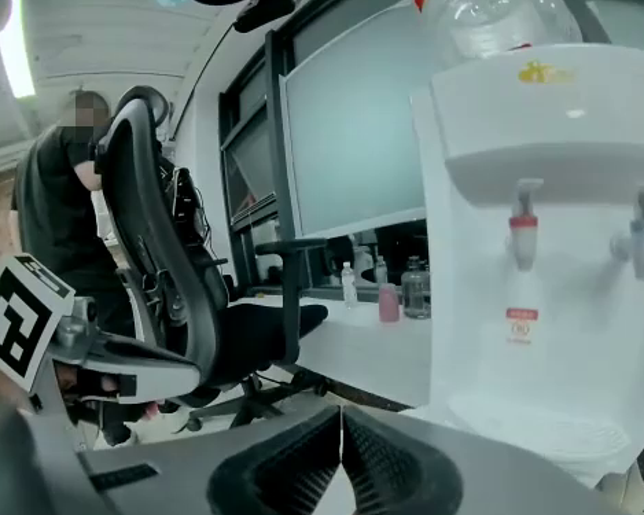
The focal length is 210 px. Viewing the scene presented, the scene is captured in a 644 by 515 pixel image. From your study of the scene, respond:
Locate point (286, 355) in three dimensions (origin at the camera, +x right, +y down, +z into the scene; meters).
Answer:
(-0.099, 0.253, 0.503)

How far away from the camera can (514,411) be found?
13.3 cm

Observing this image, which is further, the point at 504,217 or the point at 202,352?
the point at 202,352

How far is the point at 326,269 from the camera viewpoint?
1358 millimetres

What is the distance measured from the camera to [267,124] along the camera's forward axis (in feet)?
4.95

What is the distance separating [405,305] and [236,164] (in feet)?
6.35

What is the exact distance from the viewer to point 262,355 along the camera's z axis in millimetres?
489

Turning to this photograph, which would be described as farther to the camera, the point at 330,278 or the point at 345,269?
the point at 330,278

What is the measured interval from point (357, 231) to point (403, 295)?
0.44 m

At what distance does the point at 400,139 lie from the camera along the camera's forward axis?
839mm

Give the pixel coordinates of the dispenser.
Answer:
[567, 245]

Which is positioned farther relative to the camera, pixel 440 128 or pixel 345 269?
pixel 345 269

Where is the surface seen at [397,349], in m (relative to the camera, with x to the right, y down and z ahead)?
(0.240, 0.289, 0.583)

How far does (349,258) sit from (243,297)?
1.10m

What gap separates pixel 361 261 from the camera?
1.16m

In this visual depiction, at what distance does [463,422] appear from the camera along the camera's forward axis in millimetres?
158

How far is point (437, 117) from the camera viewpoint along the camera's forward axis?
0.569 feet

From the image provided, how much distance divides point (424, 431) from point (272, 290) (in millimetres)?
1630
